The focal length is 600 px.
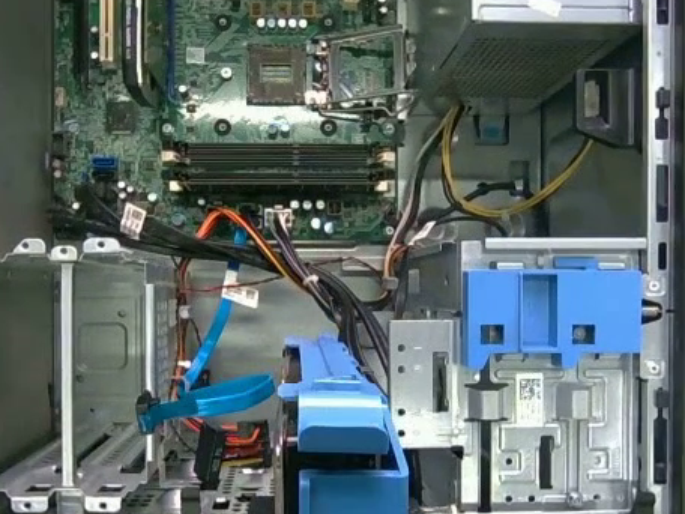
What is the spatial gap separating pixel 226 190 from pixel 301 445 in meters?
0.32

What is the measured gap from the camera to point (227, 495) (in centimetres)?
28.3

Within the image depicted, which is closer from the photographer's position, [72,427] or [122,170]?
[72,427]

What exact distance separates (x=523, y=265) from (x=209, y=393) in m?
0.15

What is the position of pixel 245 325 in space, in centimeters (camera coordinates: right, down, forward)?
(-7.2, 5.0, 43.3)

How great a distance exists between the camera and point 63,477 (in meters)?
0.27

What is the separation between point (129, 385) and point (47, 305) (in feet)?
0.27

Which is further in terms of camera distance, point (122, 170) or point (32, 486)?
point (122, 170)

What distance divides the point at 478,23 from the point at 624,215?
0.12m

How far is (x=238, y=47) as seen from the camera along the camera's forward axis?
426 mm

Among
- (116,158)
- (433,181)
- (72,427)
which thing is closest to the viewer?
(72,427)

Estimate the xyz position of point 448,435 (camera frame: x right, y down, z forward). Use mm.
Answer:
(49, 84, 281)

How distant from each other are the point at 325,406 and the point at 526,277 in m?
0.19

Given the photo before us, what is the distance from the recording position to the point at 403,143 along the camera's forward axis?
0.44m

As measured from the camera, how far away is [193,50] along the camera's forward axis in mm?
423

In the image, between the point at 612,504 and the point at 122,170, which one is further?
the point at 122,170

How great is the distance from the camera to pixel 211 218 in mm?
384

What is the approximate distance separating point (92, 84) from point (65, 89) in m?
0.02

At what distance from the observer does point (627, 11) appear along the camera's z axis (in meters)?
0.30

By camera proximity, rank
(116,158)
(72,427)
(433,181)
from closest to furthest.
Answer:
(72,427), (116,158), (433,181)

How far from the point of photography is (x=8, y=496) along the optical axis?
0.854 feet

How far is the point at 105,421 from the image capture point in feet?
1.36

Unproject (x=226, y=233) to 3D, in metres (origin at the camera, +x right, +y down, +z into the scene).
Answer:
(-0.078, -0.015, 0.398)
